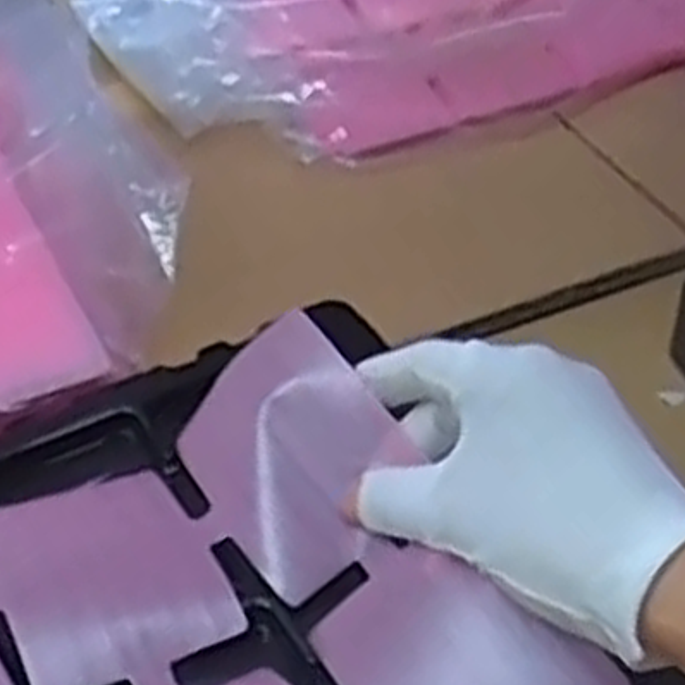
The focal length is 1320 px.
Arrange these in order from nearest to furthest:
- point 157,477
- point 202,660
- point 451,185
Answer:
point 202,660
point 157,477
point 451,185

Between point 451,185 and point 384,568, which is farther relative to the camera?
point 451,185

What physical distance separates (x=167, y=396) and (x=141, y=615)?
10.5 cm

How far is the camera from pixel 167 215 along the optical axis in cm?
52.4

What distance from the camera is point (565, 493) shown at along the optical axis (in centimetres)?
39.3

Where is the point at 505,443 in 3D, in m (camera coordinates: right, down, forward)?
(0.051, 0.031, 0.410)

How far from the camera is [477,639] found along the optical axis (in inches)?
16.55

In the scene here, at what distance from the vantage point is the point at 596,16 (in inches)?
31.12

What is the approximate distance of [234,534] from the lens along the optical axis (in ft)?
1.542

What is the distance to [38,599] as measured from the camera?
443 mm

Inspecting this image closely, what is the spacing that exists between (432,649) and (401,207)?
1.293ft

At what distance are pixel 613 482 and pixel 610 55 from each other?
0.455m

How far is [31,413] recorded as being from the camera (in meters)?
0.515

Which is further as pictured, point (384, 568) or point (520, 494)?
point (384, 568)

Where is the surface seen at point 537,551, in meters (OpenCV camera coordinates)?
(0.058, 0.062, 0.393)

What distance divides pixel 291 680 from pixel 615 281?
0.294 m

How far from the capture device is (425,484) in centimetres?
43.3

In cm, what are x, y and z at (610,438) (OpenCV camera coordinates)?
(8.2, 2.9, 40.2)

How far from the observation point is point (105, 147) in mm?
560

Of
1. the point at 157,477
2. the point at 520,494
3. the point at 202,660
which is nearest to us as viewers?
the point at 520,494

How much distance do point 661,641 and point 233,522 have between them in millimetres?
163

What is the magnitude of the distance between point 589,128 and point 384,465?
34.9cm
